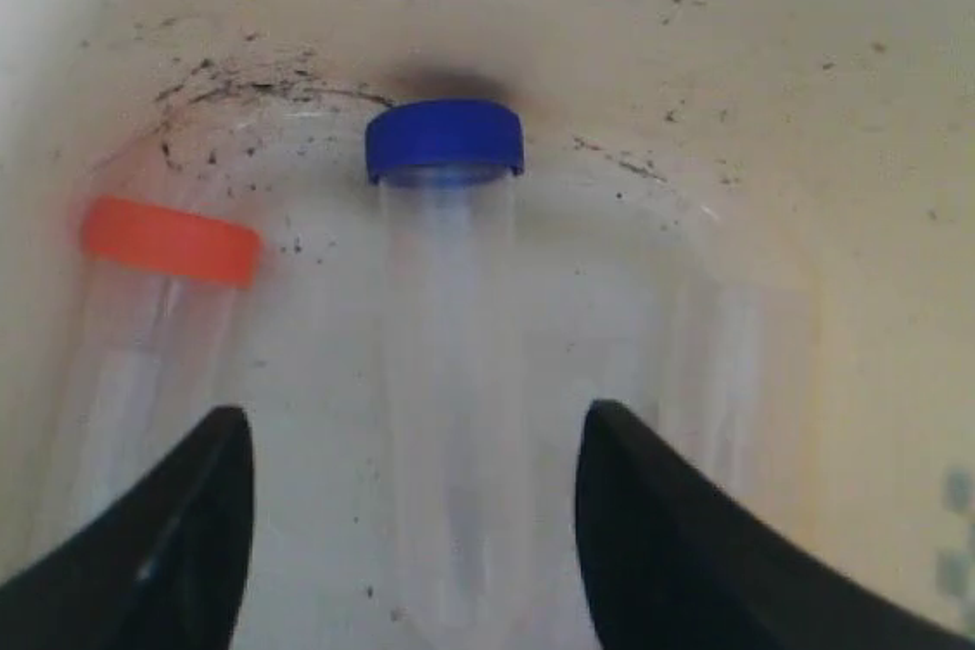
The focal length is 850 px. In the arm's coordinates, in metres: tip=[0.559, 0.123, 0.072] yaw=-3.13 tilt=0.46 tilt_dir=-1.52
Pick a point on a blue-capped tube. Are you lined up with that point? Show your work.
Blue-capped tube: at (448, 310)
Where the gripper would land: (416, 415)
Error right in the image ≈ 0.007 m
Error up in the image ≈ 0.023 m
Image right, in the arm's axes = (cos(yaw), sin(yaw)) = (cos(-3.13), sin(-3.13)) = (-1.000, -0.012)
Image up, in the arm's axes = (-sin(yaw), cos(yaw)) = (0.012, -1.000)
Move = error right · image right + error up · image up = 0.007 · (-1.000, -0.012) + 0.023 · (0.012, -1.000) = (-0.007, -0.023) m
New position = tip + move = (0.559, 0.123) + (-0.007, -0.023) = (0.552, 0.100) m
Distance to move = √((-0.007)² + (-0.023)²) = 0.024 m
Lined up (within 0.02 m)? 0.024 ≥ 0.02, so no
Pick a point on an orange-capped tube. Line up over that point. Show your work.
Orange-capped tube: at (154, 310)
Where the gripper would land: (416, 415)
Error right in the image ≈ -0.057 m
Error up in the image ≈ 0.022 m
Image right, in the arm's axes = (cos(yaw), sin(yaw)) = (cos(-3.13), sin(-3.13)) = (-1.000, -0.012)
Image up, in the arm's axes = (-sin(yaw), cos(yaw)) = (0.012, -1.000)
Move = error right · image right + error up · image up = -0.057 · (-1.000, -0.012) + 0.022 · (0.012, -1.000) = (0.057, -0.021) m
New position = tip + move = (0.559, 0.123) + (0.057, -0.021) = (0.616, 0.102) m
Distance to move = √(0.057² + (-0.021)²) = 0.061 m
Lined up before moving (within 0.02 m)? 0.061 ≥ 0.02, so no
